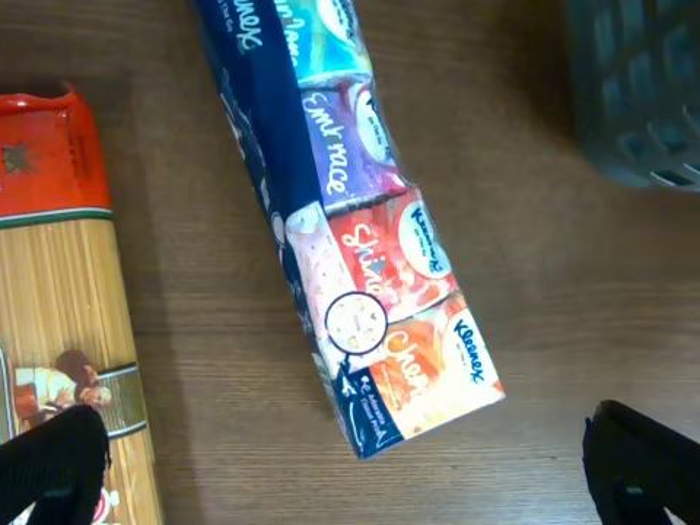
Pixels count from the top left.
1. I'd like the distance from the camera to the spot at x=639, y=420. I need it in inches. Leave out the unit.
3.3
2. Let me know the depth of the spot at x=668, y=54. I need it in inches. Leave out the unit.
7.7
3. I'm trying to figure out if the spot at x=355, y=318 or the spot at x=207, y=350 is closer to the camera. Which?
spot at x=355, y=318
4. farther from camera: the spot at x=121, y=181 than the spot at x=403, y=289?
yes
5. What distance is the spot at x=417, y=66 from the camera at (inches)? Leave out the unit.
11.0
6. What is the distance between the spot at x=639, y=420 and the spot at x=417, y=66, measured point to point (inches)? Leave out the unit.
9.7
